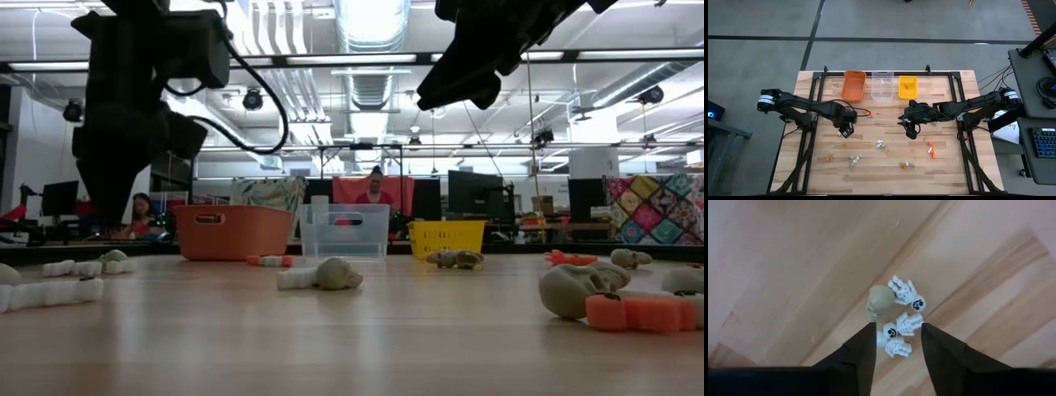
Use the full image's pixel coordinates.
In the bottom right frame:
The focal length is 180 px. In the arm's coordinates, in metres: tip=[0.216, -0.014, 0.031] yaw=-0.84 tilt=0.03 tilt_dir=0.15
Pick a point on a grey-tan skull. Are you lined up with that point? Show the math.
Grey-tan skull: at (879, 303)
Where the gripper would land: (895, 307)
Gap right in the image ≈ -0.013 m
Gap up in the image ≈ 0.010 m
Image right, in the arm's axes = (cos(yaw), sin(yaw)) = (cos(-0.84), sin(-0.84)) = (0.667, -0.745)
Image up, in the arm's axes = (-sin(yaw), cos(yaw)) = (0.745, 0.667)
Move = gap right * image right + gap up * image up = -0.013 * (0.667, -0.745) + 0.010 * (0.745, 0.667) = (-0.001, 0.016) m
Goal = tip + move = (0.216, -0.014) + (-0.001, 0.016) = (0.215, 0.002) m
Length of the move = sqrt((-0.001)^2 + 0.016^2) = 0.016 m
Lined up (within 0.02 m)? 0.016 < 0.02, so yes
